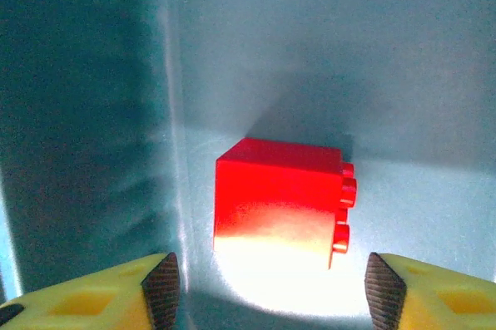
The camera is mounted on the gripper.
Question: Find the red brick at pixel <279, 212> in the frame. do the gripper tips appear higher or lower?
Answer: Lower.

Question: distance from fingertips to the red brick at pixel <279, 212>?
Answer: 1.7 centimetres.

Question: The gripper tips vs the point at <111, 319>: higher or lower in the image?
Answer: Higher.

